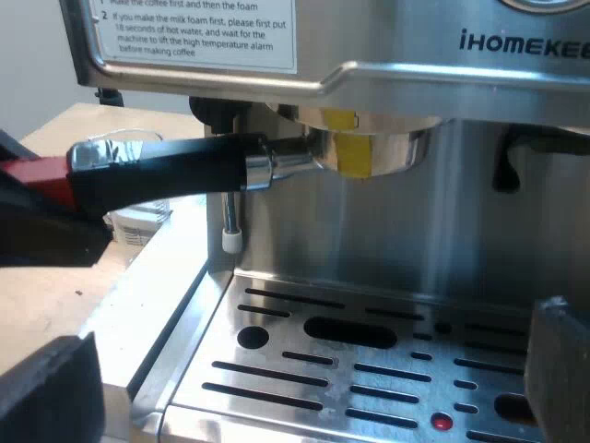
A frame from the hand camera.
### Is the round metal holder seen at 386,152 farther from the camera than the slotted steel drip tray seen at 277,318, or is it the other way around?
the slotted steel drip tray

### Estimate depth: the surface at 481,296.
13.9 inches

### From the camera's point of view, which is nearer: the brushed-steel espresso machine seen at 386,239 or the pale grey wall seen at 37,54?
the brushed-steel espresso machine

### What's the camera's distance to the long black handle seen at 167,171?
9.4 inches

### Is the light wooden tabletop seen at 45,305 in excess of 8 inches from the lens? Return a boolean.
true

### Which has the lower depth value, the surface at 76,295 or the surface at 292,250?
the surface at 292,250

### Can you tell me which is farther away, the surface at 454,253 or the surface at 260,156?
the surface at 454,253

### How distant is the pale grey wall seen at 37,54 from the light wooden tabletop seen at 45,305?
33.9 inches

